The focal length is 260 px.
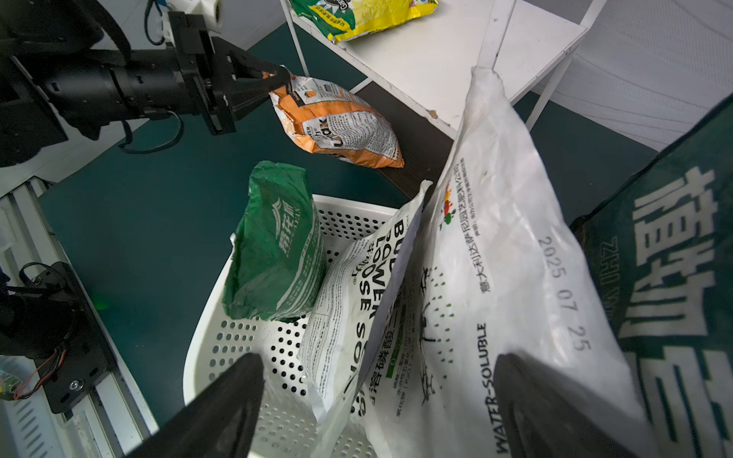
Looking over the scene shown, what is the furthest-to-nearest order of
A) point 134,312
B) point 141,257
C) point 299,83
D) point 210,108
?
point 141,257, point 134,312, point 299,83, point 210,108

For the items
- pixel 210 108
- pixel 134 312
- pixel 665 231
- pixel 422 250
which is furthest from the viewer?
pixel 134 312

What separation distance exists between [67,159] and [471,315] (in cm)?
74.4

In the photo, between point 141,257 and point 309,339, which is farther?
point 141,257

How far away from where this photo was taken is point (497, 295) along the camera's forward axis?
0.106 m

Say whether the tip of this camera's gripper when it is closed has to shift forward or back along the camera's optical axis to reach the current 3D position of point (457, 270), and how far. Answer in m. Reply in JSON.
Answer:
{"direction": "forward", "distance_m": 0.035}

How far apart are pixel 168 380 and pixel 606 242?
0.461 metres

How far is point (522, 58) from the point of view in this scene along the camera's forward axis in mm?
277

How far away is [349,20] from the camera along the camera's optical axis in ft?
0.847

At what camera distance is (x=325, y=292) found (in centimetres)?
27.8

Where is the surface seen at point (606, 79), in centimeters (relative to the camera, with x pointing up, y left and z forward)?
(22.3, -38.3, 42.0)

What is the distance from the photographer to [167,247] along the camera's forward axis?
15.86 inches

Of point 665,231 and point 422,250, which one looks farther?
point 422,250

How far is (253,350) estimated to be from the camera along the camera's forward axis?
1.056 feet

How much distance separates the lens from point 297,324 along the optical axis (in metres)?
0.348

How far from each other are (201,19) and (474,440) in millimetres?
357

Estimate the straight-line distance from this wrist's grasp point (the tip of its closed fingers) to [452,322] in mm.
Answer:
54

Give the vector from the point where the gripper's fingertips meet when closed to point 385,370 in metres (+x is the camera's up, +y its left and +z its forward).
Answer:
(-0.045, -0.009, 0.086)

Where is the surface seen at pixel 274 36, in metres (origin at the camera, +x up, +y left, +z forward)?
(0.431, 0.239, 0.628)

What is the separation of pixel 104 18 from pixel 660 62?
650mm

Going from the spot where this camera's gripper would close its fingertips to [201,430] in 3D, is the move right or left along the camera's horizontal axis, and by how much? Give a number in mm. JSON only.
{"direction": "left", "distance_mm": 43}

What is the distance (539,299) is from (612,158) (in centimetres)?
49.4

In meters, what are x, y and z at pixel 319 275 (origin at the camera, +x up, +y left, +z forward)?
(-0.055, 0.061, 0.302)

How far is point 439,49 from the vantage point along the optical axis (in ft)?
0.946

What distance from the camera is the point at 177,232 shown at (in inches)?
16.24

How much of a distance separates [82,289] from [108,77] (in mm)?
339
